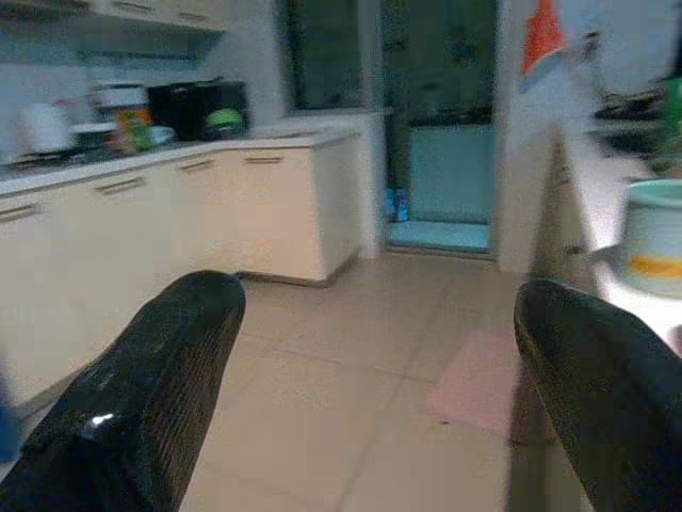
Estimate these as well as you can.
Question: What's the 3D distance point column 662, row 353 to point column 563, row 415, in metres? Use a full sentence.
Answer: The straight-line distance between point column 662, row 353 and point column 563, row 415 is 0.024 m.

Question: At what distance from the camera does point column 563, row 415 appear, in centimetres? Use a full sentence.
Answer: From the viewpoint of this photo, point column 563, row 415 is 8.1 cm away.

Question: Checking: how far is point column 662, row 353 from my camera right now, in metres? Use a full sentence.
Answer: From the lens, point column 662, row 353 is about 0.065 m away.

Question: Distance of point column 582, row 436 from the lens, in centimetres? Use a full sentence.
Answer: The distance between the lens and point column 582, row 436 is 7.5 cm.

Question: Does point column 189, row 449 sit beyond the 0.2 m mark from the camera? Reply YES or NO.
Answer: NO

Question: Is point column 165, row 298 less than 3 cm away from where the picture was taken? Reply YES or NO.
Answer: NO

